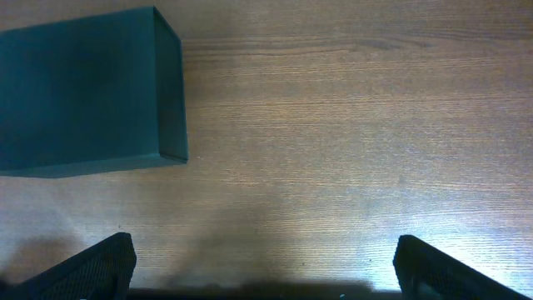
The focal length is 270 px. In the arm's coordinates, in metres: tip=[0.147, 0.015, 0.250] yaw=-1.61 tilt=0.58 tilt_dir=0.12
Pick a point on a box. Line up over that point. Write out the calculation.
Box: at (93, 104)
Where the gripper would land: (285, 204)
Offset right in the picture ~ -0.219 m
Offset up in the picture ~ 0.115 m
Picture right, in the arm's axes = (cos(yaw), sin(yaw)) = (cos(-1.61), sin(-1.61)) = (-0.039, -0.999)
Picture up, in the arm's axes = (-sin(yaw), cos(yaw)) = (0.999, -0.039)
Move = offset right * picture right + offset up * picture up = -0.219 * (-0.039, -0.999) + 0.115 * (0.999, -0.039) = (0.123, 0.214) m
Goal = tip + move = (0.147, 0.015) + (0.123, 0.214) = (0.270, 0.229) m
Length of the move = sqrt(0.123**2 + 0.214**2) = 0.247 m
Already lined up (within 0.02 m)? 0.247 >= 0.02, so no
